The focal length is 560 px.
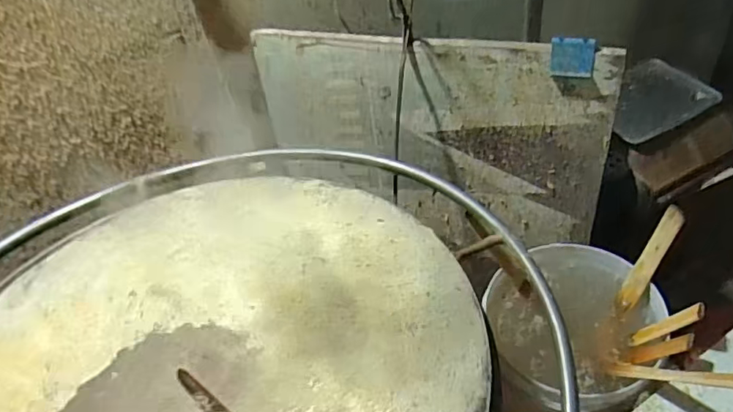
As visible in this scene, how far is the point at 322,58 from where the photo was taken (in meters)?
0.977

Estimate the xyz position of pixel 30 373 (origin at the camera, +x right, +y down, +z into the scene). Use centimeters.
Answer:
(-36.4, 18.8, 66.9)

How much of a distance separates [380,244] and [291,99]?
0.416 meters

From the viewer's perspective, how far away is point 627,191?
117.6 cm

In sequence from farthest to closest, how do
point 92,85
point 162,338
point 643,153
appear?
point 643,153
point 92,85
point 162,338

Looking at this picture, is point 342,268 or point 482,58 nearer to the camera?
point 342,268

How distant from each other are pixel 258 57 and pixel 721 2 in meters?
1.606

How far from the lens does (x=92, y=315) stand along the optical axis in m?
0.716

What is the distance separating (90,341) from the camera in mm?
690

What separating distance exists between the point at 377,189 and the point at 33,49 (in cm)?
55.7

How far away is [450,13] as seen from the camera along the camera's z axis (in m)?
1.232

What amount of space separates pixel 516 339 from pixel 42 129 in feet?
2.585

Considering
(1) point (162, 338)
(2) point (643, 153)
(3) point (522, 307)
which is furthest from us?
(2) point (643, 153)

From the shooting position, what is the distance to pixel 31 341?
0.705 m

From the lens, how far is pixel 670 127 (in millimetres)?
1276

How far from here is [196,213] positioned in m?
0.820

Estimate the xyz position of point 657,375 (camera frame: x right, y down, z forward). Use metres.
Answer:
(0.406, 0.236, 0.714)

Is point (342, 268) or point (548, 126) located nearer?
point (342, 268)

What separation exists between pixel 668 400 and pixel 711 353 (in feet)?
0.404

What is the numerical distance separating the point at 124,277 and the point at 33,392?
6.31 inches

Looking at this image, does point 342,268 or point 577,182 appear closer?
point 342,268

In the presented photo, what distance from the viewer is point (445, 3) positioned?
1218 millimetres

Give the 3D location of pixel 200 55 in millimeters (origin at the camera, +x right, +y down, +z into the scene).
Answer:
(-254, -235, 968)
